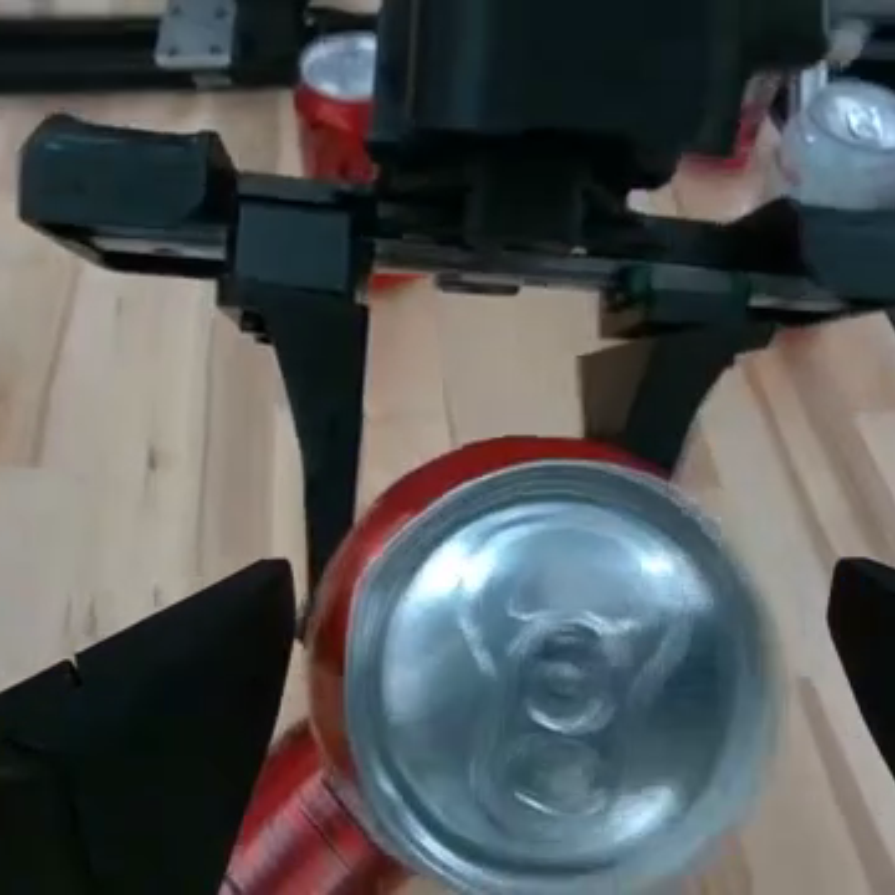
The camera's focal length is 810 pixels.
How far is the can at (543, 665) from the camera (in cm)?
10.3
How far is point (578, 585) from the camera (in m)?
0.101
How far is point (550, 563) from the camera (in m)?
0.101
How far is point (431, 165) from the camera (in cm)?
16.4
